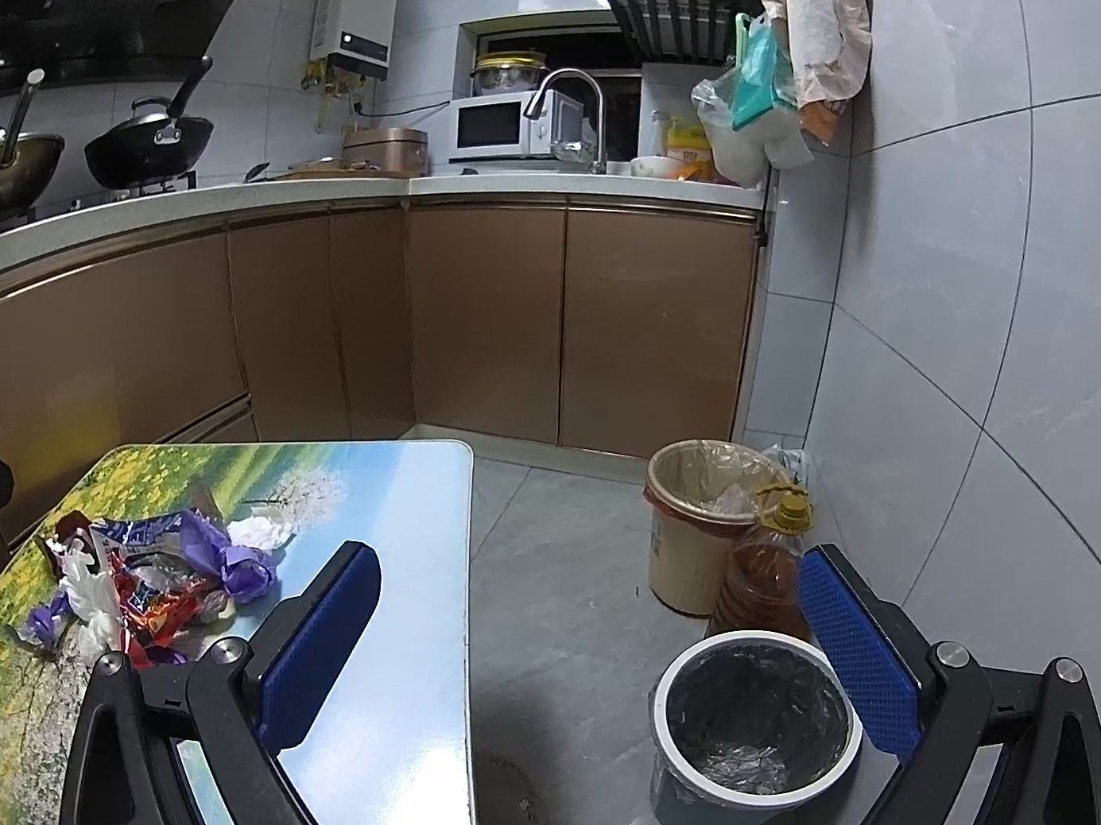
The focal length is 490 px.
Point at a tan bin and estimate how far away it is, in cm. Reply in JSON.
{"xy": [696, 530], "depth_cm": 79.8}
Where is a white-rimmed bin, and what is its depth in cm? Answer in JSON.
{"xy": [754, 720], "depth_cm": 55.1}
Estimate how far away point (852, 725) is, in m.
0.401
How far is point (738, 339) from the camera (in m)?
1.122
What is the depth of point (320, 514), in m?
0.421
